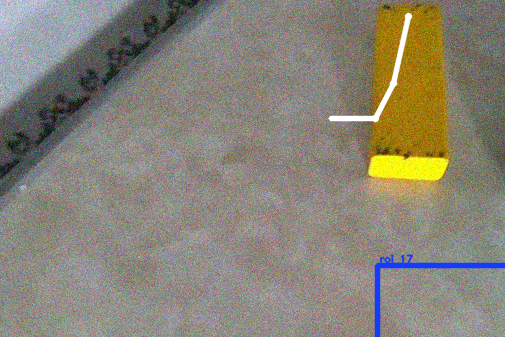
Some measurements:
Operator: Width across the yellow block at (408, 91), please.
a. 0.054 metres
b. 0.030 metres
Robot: b.
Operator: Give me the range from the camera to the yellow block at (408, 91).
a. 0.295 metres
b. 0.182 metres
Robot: b.
